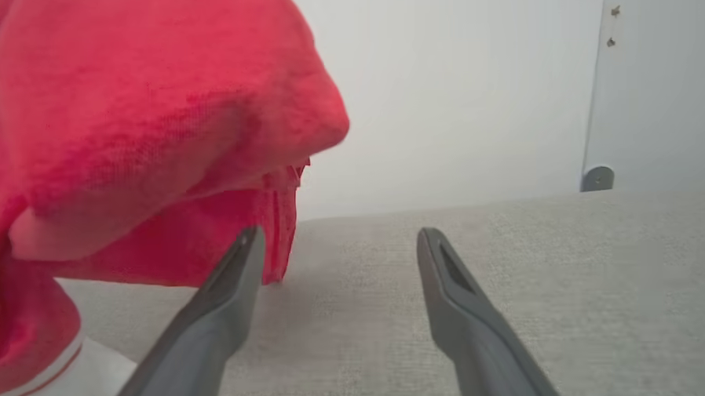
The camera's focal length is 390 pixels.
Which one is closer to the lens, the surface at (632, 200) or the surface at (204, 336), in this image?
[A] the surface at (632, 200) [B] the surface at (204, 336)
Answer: B
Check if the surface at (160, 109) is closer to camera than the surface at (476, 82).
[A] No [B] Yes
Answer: B
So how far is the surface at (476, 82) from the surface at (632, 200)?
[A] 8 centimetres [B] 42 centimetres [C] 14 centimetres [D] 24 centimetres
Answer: D
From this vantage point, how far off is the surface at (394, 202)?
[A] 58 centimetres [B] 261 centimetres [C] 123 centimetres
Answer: A
